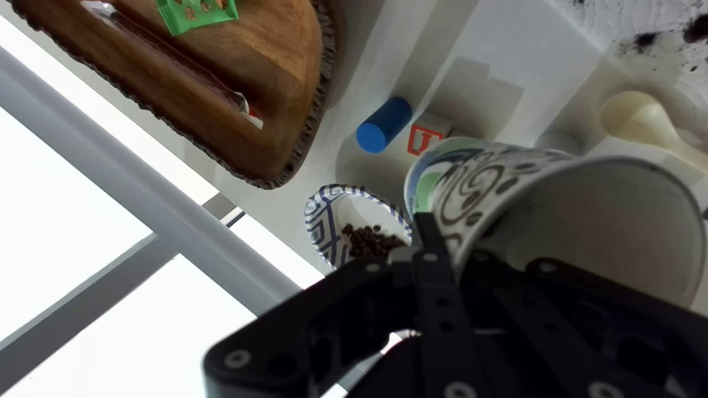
Question: Hey, how wide's the blue cylinder at pixel column 379, row 129?
Answer: about 27 mm

Question: Out of the blue cylinder at pixel column 379, row 129 and the cup at pixel column 493, row 209, which one is the farther away?
Answer: the blue cylinder

Question: The cup at pixel column 493, row 209 from the blue cylinder at pixel column 379, row 129, distance?
Answer: about 225 mm

